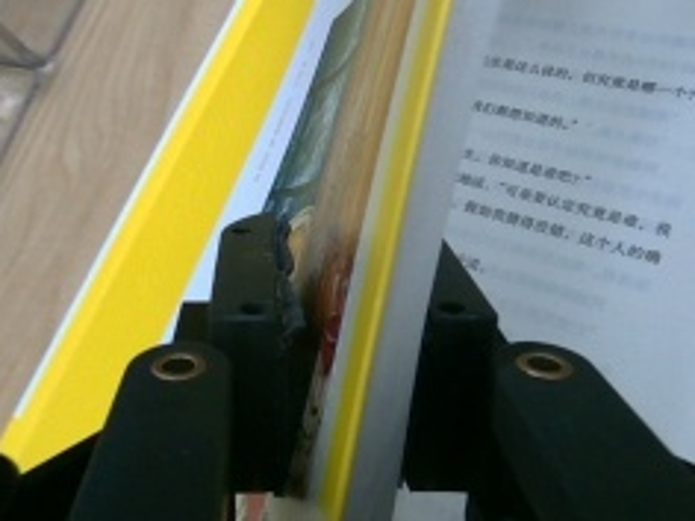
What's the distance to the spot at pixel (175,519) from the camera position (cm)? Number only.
5.2

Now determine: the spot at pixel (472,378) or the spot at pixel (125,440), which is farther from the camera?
spot at pixel (472,378)

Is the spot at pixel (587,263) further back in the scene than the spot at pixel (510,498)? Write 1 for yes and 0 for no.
1

